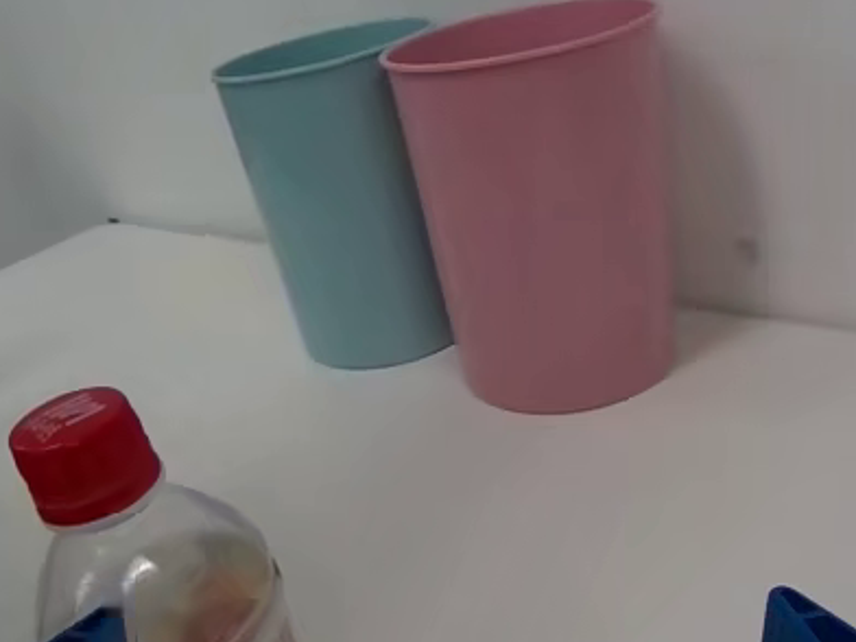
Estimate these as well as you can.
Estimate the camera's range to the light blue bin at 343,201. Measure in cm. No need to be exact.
Estimated at 58 cm.

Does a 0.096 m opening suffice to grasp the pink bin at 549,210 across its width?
No

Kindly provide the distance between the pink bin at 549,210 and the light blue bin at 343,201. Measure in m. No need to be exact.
I get 0.16 m.

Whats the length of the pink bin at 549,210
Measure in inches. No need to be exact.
It's about 10 in long.

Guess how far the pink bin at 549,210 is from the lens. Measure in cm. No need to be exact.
Looks like 48 cm.

